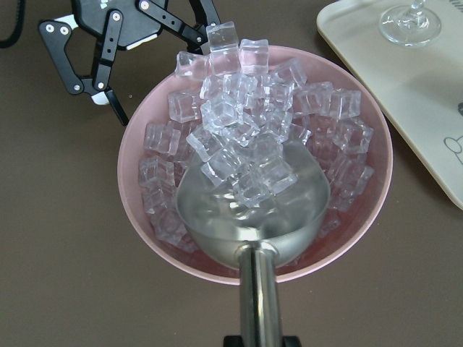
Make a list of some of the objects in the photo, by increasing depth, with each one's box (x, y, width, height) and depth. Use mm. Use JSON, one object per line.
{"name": "clear ice cube", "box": [232, 167, 38, 41], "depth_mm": 160}
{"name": "clear ice cube", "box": [256, 156, 41, 38], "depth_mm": 167}
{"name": "clear ice cube", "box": [201, 142, 44, 45], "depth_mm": 183}
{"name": "clear ice cube", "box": [186, 126, 39, 36], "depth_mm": 202}
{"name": "clear ice cube", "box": [206, 22, 33, 31], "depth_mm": 254}
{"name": "clear ice cube", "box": [333, 117, 40, 37], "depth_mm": 256}
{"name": "clear ice cube", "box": [239, 39, 29, 36], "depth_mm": 257}
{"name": "clear ice cube", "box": [209, 48, 32, 28], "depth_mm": 257}
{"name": "clear ice cube", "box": [323, 88, 38, 31], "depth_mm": 259}
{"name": "clear ice cube", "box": [142, 181, 33, 33], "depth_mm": 267}
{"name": "clear ice cube", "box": [271, 58, 36, 29], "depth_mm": 268}
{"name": "clear ice cube", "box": [293, 82, 41, 34], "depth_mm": 269}
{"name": "clear ice cube", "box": [175, 51, 34, 30], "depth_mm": 271}
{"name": "clear ice cube", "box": [168, 90, 35, 33], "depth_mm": 275}
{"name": "clear ice cube", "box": [139, 155, 36, 34], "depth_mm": 276}
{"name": "clear ice cube", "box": [143, 123, 38, 32], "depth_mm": 281}
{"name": "pink bowl", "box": [118, 46, 274, 239], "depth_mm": 286}
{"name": "white tray", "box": [317, 0, 146, 209], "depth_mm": 360}
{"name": "clear wine glass", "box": [379, 0, 62, 47], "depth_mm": 397}

